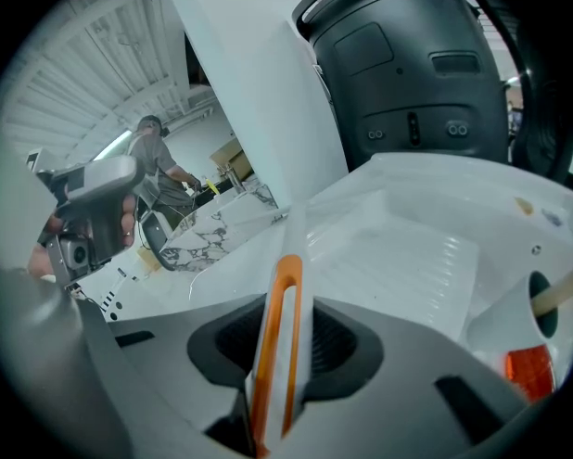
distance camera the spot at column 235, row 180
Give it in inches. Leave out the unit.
24.8

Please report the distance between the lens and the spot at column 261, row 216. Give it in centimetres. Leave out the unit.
51.8

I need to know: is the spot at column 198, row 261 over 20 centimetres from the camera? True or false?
true

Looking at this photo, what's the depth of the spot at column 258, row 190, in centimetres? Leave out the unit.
48.2

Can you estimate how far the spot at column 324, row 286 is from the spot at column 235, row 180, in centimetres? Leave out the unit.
63.1

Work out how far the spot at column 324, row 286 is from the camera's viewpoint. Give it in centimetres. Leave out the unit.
15.8

